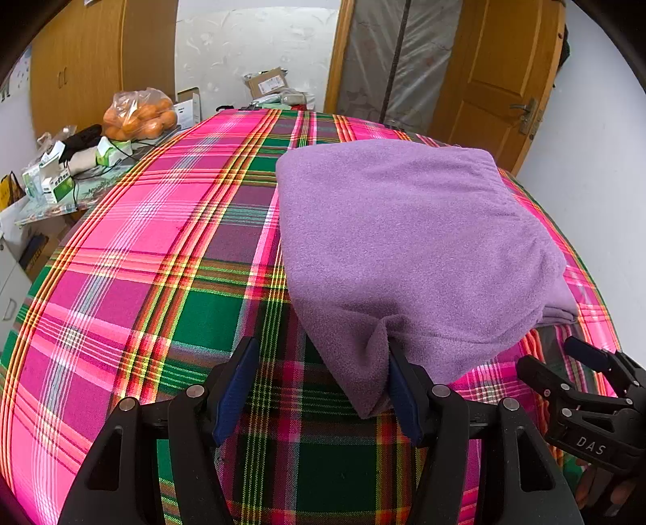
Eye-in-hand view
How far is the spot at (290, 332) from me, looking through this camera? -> Somewhere near 5 inches.
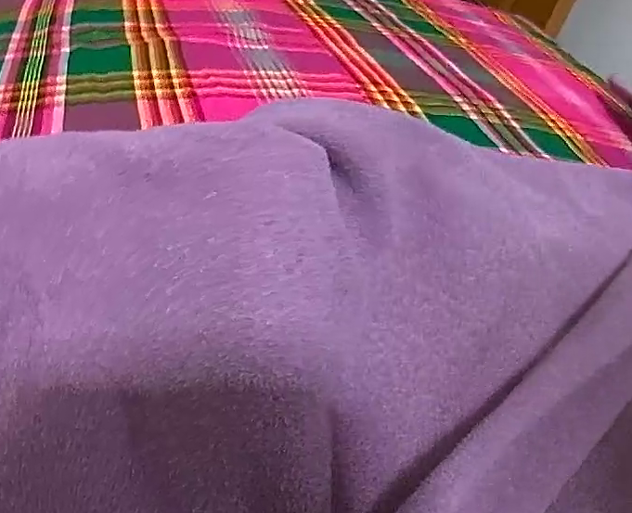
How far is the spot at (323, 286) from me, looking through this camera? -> Somewhere near 6 inches.
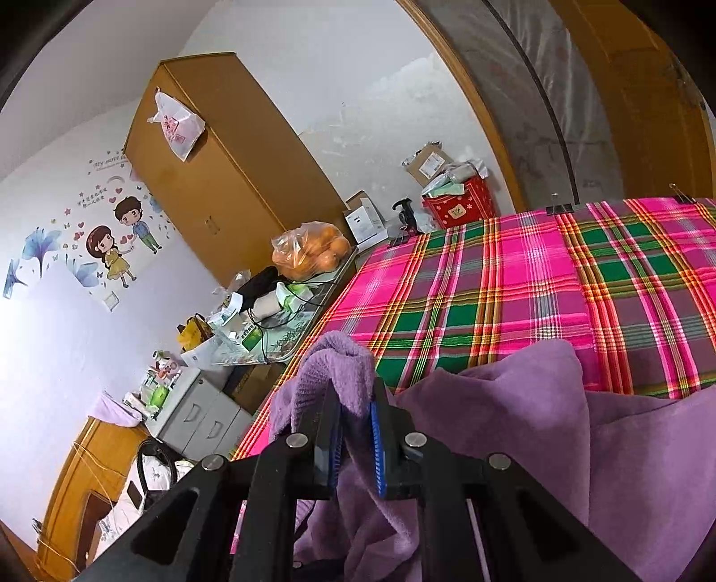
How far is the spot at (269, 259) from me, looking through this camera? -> Somewhere near 53 inches.
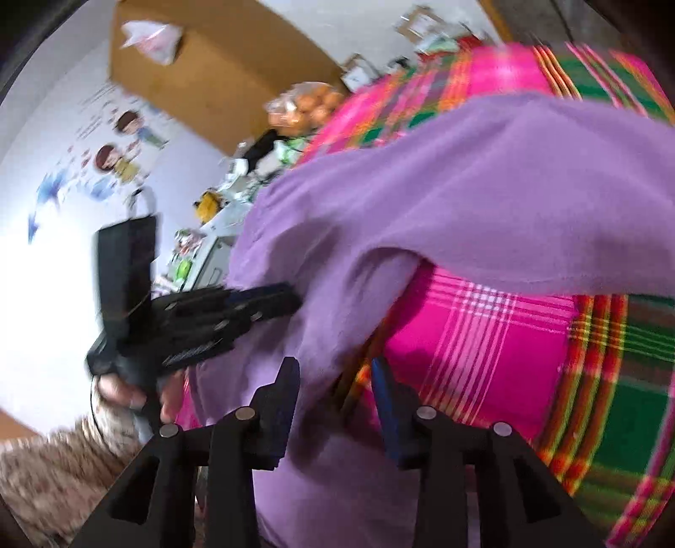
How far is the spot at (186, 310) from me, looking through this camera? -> Somewhere near 8 inches.
